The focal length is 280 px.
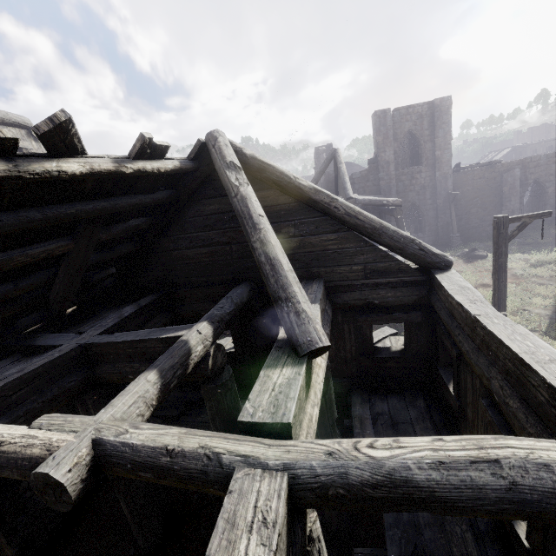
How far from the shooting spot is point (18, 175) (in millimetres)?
2725

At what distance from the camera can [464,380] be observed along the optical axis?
462 cm

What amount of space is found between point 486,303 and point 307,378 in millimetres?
2907

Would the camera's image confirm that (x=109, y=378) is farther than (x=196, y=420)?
No

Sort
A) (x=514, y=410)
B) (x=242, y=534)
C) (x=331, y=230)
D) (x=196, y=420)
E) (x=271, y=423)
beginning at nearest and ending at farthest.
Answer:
(x=242, y=534), (x=271, y=423), (x=514, y=410), (x=331, y=230), (x=196, y=420)

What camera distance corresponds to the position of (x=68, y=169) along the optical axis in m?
3.17

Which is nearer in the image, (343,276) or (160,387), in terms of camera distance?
(160,387)

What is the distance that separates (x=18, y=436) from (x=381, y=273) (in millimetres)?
5779

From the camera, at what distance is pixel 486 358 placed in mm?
3484

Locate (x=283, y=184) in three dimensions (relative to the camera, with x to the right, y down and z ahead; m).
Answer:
(0.11, -1.88, 5.58)

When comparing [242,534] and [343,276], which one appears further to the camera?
[343,276]

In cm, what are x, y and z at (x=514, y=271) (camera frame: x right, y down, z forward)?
(1373, -38, 1612)

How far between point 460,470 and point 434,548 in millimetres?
3510

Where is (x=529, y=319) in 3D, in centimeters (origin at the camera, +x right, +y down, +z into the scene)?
(1093, 179, 1208)

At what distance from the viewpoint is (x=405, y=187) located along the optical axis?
24719 millimetres

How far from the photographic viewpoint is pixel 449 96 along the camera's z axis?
2236cm

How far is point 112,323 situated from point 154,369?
272 centimetres

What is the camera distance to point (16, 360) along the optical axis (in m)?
4.76

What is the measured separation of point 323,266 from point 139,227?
392 centimetres

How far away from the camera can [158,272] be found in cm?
708

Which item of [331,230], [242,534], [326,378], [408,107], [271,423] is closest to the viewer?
[242,534]

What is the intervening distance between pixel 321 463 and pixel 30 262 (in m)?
4.46

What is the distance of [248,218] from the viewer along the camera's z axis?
4195mm
